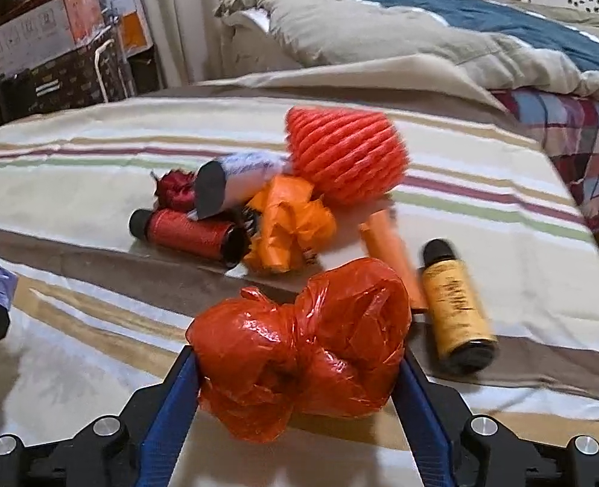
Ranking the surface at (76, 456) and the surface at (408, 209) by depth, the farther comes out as the surface at (408, 209).
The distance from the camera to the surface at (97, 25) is forty-three inches.
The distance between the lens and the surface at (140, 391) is three inches.
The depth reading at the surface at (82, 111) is sixteen inches.
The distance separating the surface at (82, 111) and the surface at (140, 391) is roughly seventeen inches.
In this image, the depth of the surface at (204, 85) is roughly sixteen inches.
